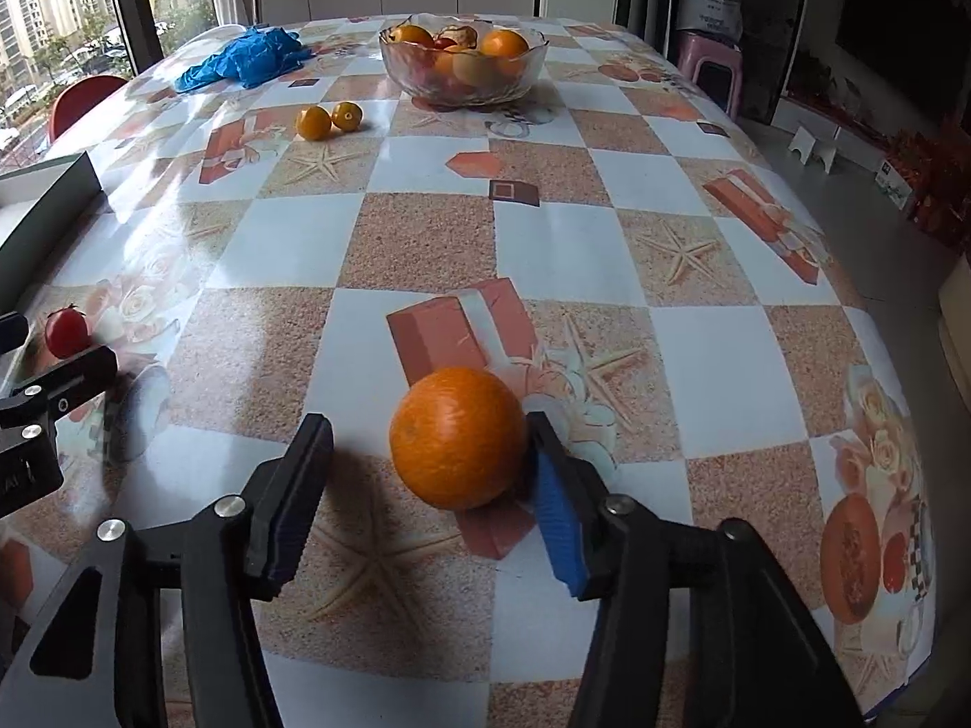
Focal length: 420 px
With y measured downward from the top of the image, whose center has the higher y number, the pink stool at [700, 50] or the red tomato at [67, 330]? The red tomato
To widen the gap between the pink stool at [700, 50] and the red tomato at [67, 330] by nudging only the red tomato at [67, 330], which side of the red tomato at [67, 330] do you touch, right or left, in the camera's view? Right
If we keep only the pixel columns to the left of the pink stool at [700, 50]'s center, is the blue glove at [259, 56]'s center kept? Yes
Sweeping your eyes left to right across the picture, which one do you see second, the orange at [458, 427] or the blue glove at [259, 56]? The orange
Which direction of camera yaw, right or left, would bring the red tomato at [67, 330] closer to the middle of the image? Left
